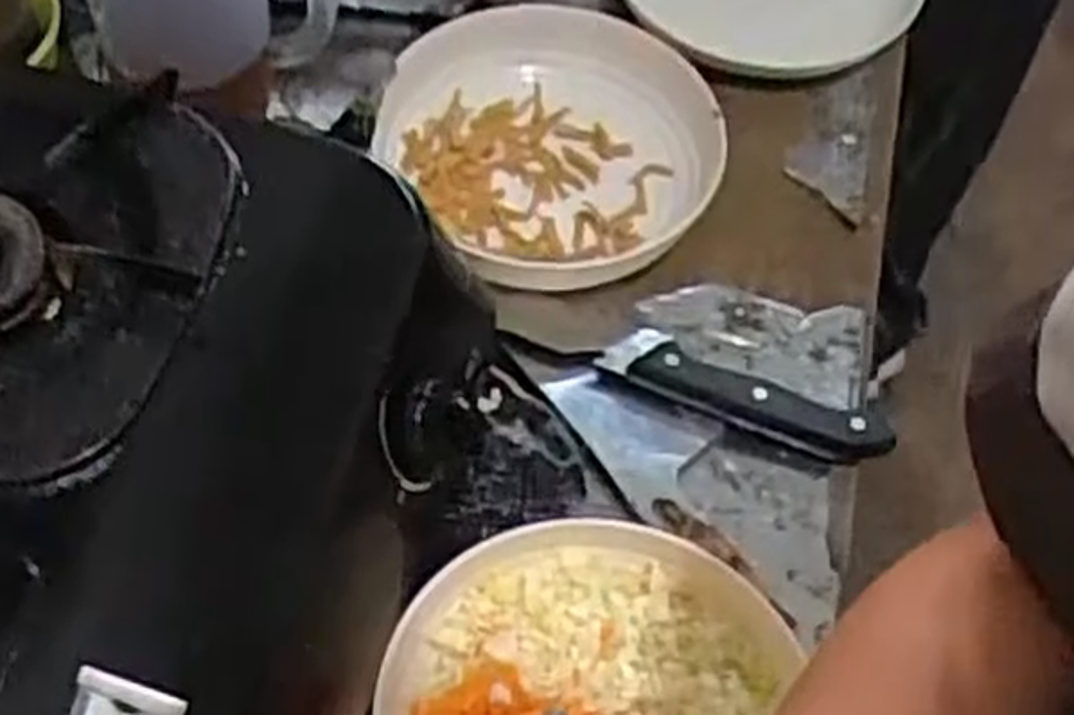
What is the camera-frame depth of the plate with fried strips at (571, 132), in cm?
71.7
